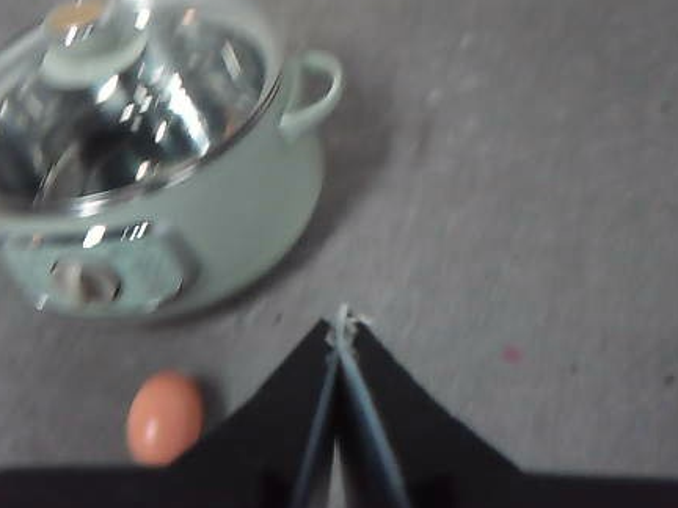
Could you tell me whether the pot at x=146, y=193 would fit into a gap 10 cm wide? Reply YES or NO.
NO
